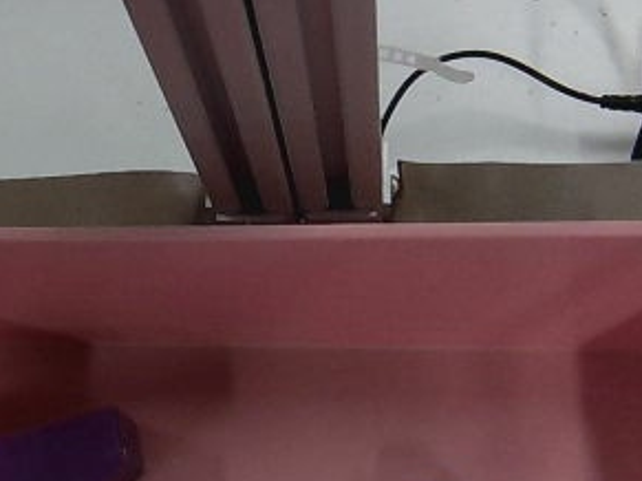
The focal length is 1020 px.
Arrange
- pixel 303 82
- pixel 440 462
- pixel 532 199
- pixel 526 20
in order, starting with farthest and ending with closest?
pixel 526 20, pixel 532 199, pixel 440 462, pixel 303 82

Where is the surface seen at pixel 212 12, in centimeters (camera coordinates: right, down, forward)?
(-2.7, -5.7, 25.1)

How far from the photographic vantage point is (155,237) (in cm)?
29.4

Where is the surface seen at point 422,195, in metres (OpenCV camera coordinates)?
(0.038, -0.017, 0.395)

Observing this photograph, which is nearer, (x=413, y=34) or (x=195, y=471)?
(x=195, y=471)

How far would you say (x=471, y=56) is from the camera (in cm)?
53.2

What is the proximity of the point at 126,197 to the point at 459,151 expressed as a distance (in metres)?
0.191

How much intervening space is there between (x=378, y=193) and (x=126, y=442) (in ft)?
0.403

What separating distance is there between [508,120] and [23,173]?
0.839 feet

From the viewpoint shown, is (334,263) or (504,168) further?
(504,168)

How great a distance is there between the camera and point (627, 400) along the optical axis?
36.6cm

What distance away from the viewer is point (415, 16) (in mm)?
552

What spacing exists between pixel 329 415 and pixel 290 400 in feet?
0.051

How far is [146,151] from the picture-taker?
0.536 m

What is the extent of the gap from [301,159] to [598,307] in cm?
10.5

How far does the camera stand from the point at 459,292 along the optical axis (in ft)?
1.063

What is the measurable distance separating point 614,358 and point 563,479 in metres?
0.047

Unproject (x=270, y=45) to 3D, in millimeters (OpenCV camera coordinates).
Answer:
(-13, -51, 268)

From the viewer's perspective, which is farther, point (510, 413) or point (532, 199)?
point (532, 199)

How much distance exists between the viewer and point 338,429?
369 mm

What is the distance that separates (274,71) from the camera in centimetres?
28.0

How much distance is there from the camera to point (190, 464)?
1.208 ft

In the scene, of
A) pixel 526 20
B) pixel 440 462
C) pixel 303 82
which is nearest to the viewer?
pixel 303 82
